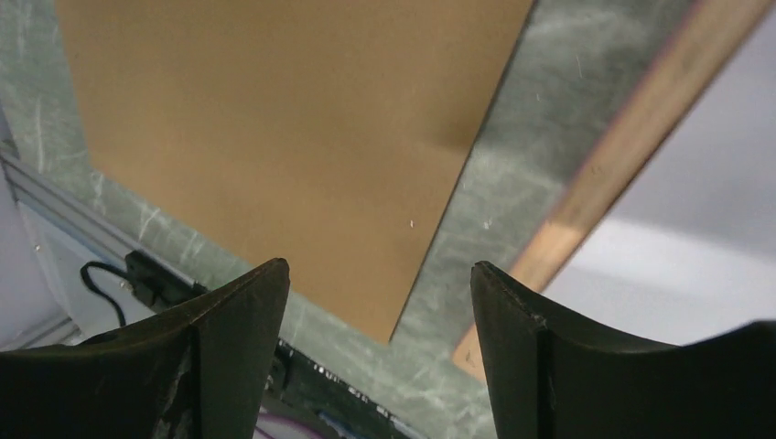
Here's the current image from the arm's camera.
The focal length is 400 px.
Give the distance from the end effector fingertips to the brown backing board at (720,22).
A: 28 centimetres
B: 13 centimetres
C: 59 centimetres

B: 13 centimetres

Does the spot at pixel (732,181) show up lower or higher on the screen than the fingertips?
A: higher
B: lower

A: higher

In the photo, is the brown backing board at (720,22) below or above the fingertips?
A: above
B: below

A: above

